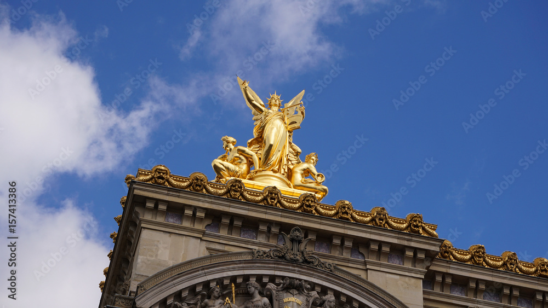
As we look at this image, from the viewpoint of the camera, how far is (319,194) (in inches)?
1339

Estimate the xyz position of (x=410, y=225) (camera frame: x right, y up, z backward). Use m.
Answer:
(4.37, -2.28, -30.59)

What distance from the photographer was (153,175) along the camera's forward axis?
98.3 ft

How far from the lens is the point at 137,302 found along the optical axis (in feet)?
87.7

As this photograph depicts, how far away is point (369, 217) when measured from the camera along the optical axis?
100ft

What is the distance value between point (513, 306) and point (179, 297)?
11206 millimetres

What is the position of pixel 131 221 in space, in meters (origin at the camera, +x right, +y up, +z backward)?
(-4.47, -2.13, -29.98)

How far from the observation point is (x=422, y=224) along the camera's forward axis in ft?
101

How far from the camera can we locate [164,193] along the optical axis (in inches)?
1164

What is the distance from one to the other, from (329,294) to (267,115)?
942 centimetres

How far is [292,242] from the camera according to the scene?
29172 millimetres

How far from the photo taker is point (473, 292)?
31.2 metres

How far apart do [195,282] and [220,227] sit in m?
2.62

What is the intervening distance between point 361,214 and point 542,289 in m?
6.59

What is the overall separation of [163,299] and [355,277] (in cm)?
593

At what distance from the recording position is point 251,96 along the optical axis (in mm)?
36719

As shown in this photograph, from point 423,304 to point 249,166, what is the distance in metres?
8.30

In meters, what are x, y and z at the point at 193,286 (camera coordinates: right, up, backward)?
(-2.32, -3.84, -27.69)
